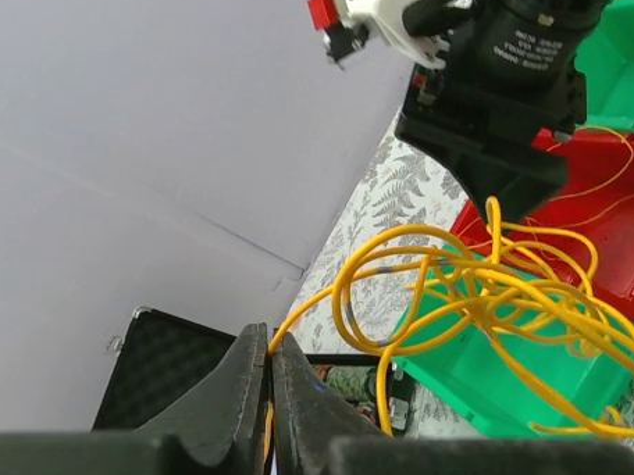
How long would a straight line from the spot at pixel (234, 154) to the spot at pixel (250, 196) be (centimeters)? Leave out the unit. 6.5
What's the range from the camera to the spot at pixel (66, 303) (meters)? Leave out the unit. 0.717
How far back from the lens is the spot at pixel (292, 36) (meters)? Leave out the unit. 0.777
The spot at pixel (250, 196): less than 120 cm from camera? Yes.
